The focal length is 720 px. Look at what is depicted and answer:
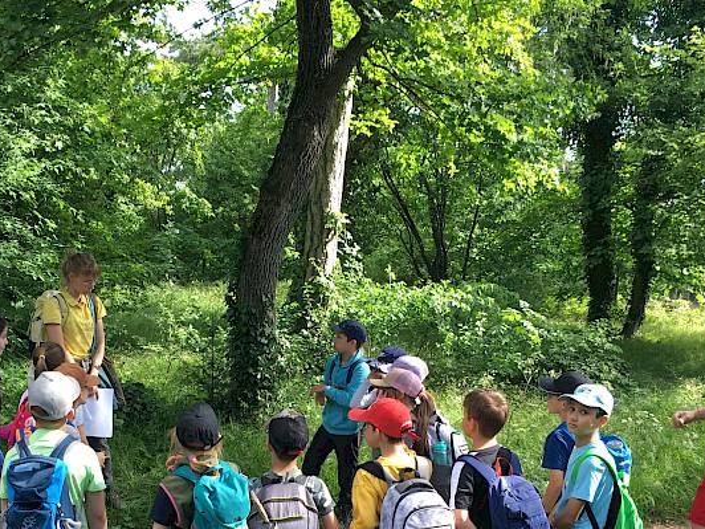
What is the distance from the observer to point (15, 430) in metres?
4.34

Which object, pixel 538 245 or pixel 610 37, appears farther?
pixel 538 245

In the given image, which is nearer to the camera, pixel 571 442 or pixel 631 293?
pixel 571 442

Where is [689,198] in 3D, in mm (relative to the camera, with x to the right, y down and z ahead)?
(7101, -1409, 16191)

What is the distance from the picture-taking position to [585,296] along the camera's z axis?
70.0ft

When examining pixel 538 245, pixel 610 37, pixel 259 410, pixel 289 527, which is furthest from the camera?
pixel 538 245

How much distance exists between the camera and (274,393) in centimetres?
815

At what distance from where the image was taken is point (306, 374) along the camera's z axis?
977 cm

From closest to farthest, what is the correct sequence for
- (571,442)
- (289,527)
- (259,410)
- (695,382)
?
1. (289,527)
2. (571,442)
3. (259,410)
4. (695,382)

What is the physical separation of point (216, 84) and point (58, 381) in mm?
7793

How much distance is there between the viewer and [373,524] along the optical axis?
3218mm

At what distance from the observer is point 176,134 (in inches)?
437

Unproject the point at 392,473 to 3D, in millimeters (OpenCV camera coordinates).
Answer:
(175, 935, 3246)

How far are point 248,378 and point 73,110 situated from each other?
246 inches

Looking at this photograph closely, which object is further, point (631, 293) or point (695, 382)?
point (631, 293)

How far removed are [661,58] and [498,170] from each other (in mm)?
9990

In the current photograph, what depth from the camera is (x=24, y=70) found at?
648 centimetres

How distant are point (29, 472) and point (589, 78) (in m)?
16.6

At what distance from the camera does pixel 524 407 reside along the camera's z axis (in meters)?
9.56

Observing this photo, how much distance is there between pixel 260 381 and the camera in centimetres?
804

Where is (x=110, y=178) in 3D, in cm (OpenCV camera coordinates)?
(-403, -144, 1161)

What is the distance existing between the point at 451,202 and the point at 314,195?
9.82 metres

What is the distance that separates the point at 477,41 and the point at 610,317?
33.8 ft
